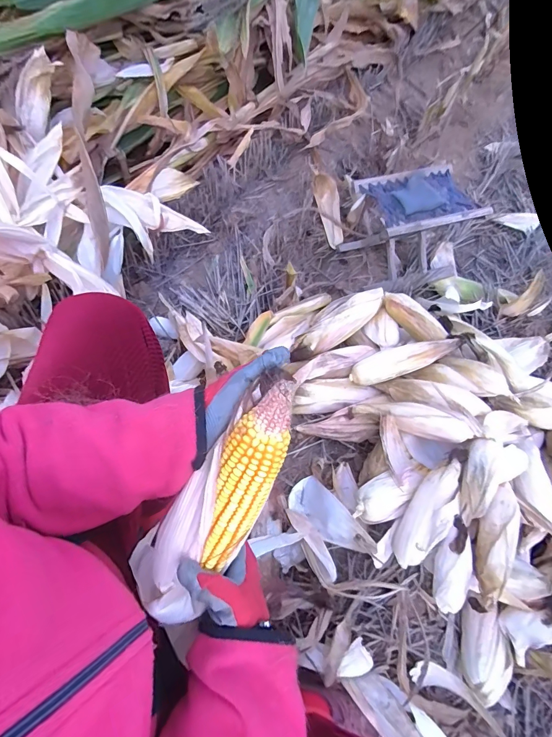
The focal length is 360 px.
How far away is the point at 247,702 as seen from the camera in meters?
0.28

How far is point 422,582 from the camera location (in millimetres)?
646

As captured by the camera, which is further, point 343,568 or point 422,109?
point 422,109

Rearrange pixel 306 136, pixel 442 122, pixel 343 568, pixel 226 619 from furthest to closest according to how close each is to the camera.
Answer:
1. pixel 442 122
2. pixel 306 136
3. pixel 343 568
4. pixel 226 619

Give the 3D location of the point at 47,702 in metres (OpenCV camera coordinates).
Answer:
(-0.107, 0.156, 0.168)

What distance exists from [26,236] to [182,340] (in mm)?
340

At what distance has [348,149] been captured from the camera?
4.033 feet

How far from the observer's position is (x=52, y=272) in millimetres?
727

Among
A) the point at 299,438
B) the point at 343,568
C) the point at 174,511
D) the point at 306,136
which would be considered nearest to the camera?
the point at 174,511

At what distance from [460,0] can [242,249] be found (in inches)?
82.00

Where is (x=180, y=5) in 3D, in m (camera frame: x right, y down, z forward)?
(-0.281, -1.065, 1.054)

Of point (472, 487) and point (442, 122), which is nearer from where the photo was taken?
point (472, 487)

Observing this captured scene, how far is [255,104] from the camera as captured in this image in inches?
47.18

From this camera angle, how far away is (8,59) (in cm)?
74.6

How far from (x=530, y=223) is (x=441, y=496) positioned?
1.10m

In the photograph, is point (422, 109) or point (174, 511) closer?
point (174, 511)

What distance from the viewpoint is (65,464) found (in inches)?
12.10

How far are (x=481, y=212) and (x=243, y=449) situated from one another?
0.89 metres

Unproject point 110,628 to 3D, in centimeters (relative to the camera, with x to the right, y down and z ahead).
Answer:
(-10.0, 15.7, 21.7)

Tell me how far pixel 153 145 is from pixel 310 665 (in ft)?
4.33

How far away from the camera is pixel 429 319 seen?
2.688 ft

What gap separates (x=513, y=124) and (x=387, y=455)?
5.978 feet

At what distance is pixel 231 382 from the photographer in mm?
334
